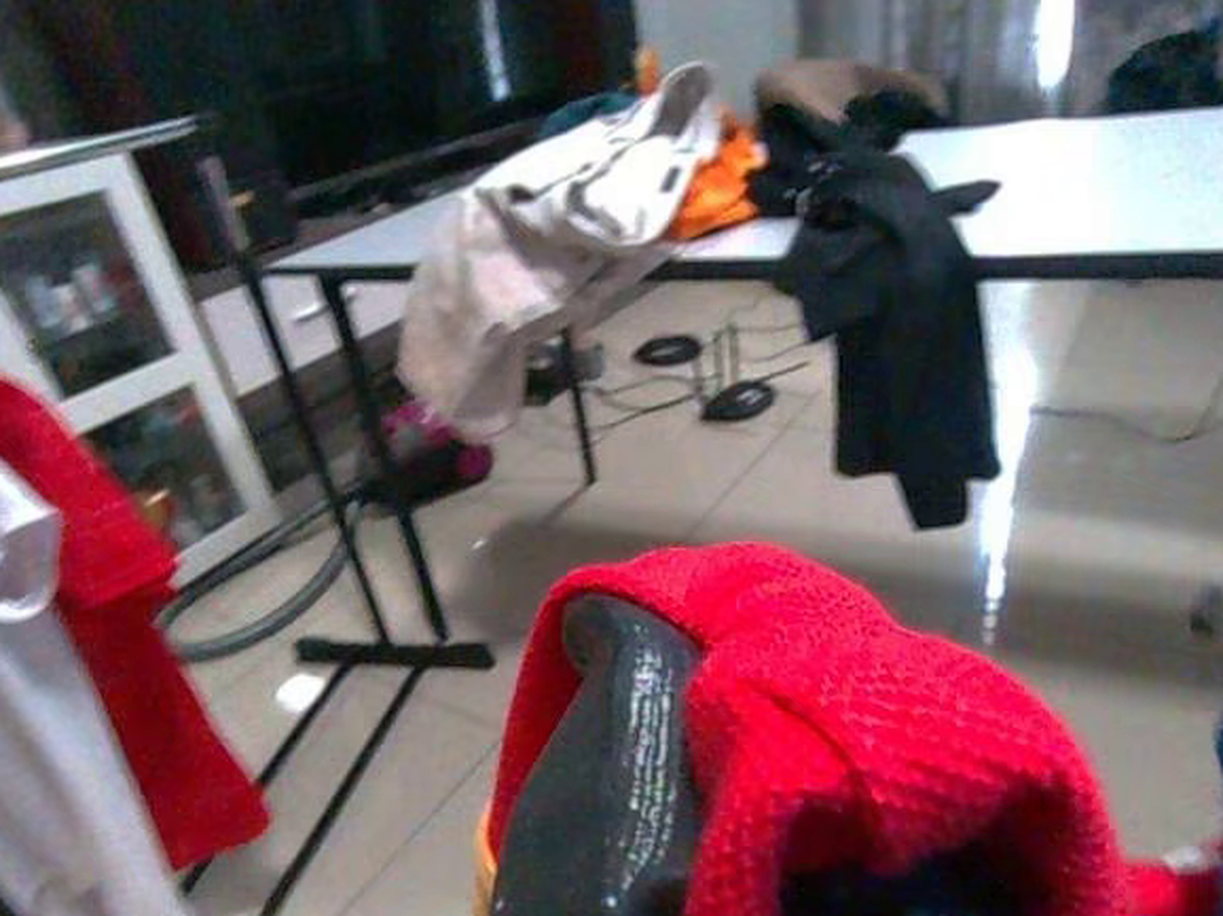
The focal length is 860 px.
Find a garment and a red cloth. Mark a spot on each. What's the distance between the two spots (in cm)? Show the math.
Garment: pixel (557, 231), depth ~ 86.9 cm
Red cloth: pixel (204, 802), depth ~ 93.8 cm
Difference in the image plane ~ 71.9 cm
Depth difference = 93.8 - 86.9 = 6.9 cm
Distance = sqrt(difference in the image plane**2 + depth difference**2) = sqrt(71.9**2 + 6.9**2) = 72.2 cm
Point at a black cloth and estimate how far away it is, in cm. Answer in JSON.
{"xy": [877, 269], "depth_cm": 79.5}
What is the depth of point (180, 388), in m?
1.52
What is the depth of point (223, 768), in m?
0.94
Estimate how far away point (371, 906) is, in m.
1.04
